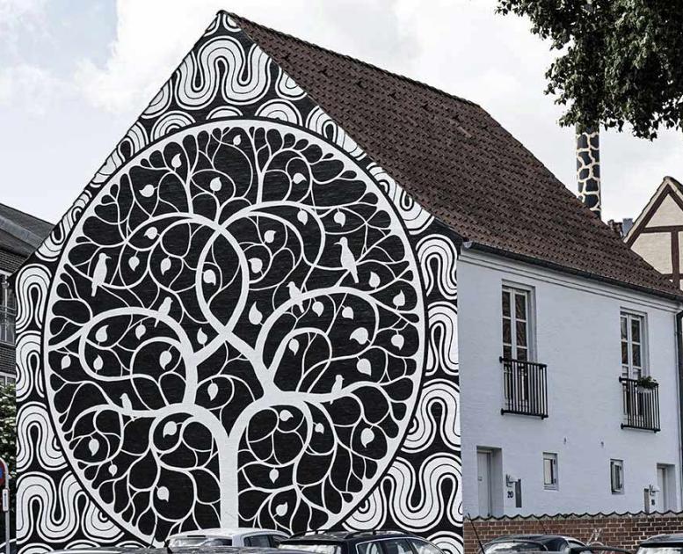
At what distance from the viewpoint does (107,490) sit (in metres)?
30.3

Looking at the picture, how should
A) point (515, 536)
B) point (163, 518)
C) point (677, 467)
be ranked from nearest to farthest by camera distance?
point (515, 536) < point (163, 518) < point (677, 467)

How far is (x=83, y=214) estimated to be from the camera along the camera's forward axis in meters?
31.9

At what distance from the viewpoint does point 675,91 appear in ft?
81.4

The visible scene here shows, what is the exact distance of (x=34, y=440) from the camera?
3138 cm

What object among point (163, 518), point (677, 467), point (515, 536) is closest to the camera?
point (515, 536)

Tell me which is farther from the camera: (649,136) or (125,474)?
(125,474)

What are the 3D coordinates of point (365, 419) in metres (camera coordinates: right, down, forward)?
(0.41, 2.48, 28.11)

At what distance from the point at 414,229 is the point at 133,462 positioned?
7.00 meters

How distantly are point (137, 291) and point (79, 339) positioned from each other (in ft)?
5.13

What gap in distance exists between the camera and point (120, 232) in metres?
31.3

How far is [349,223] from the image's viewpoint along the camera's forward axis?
28953mm

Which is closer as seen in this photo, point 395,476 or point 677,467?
point 395,476

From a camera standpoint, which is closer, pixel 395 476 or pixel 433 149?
pixel 395 476

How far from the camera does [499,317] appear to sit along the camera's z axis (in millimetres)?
29750

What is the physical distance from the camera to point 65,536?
100ft

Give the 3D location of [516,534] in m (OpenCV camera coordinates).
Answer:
(2.97, 4.36, 27.30)

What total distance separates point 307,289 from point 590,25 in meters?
7.13

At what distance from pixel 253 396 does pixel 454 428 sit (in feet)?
13.1

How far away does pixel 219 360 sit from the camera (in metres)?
29.7

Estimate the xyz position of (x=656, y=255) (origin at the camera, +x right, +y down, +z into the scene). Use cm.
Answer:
(1098, -75, 5612)

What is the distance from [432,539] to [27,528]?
28.3 feet

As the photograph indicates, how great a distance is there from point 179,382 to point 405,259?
16.6 ft
